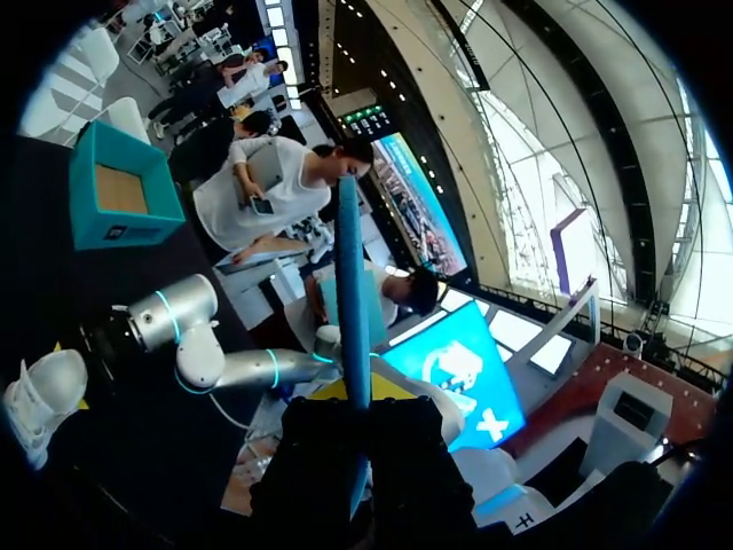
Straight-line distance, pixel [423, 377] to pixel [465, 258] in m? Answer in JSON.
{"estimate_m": 5.63}

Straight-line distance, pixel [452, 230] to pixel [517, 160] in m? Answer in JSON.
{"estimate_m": 2.64}

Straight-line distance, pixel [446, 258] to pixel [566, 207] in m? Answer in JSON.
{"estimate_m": 3.50}

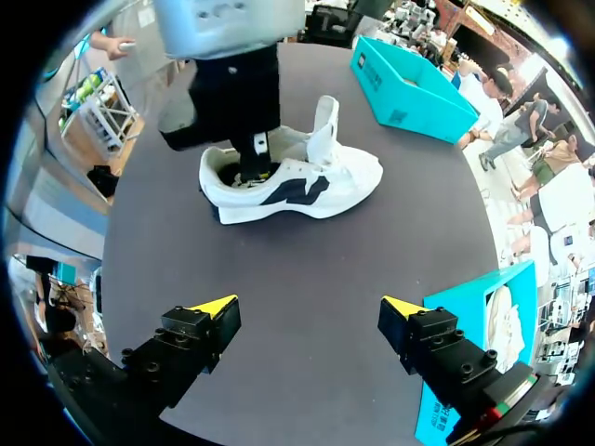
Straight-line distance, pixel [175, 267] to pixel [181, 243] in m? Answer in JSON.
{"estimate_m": 0.04}

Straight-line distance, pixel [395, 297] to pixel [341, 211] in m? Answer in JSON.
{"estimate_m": 0.17}

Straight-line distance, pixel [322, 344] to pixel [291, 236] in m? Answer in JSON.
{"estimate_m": 0.18}

